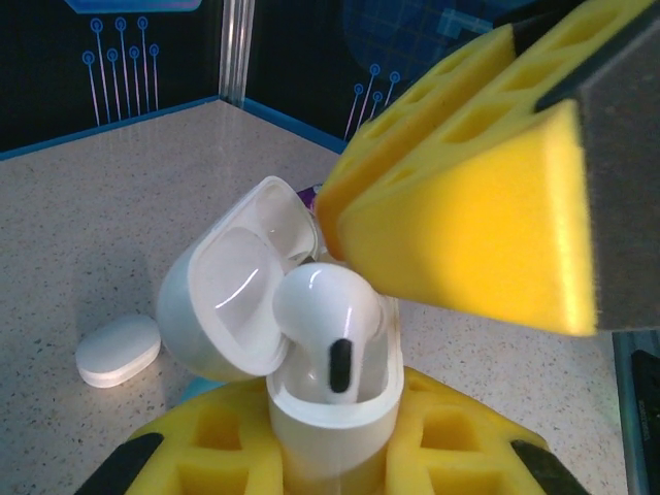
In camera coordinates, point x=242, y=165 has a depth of 22.8 in.
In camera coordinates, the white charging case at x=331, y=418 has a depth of 2.1 in.
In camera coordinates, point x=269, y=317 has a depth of 2.5 in.
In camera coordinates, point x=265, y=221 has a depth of 3.3 in.
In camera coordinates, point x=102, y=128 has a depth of 23.3 in.
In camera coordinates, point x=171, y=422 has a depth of 2.5 in.
